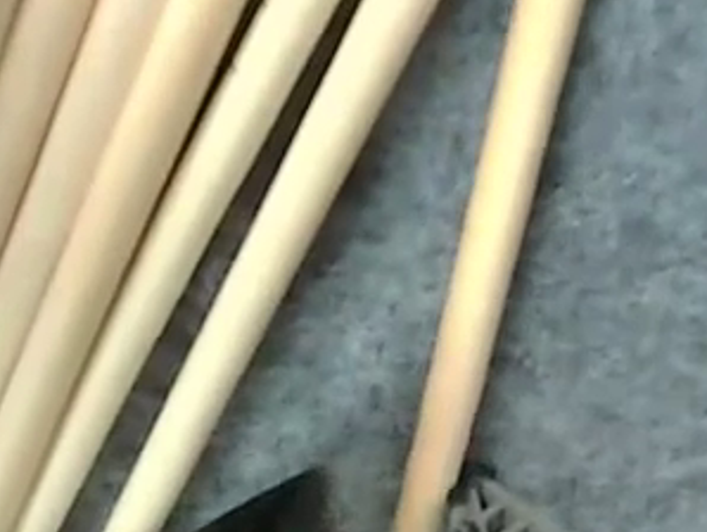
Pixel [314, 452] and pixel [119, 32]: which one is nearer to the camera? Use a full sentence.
Measured from the camera, the closer of pixel [314, 452] and pixel [119, 32] is pixel [119, 32].
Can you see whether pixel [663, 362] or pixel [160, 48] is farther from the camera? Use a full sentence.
Of the two, pixel [663, 362] and pixel [160, 48], the farther is pixel [663, 362].
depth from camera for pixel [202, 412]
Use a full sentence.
From where the picture was taken, pixel [202, 412] is about 0.105 metres away.
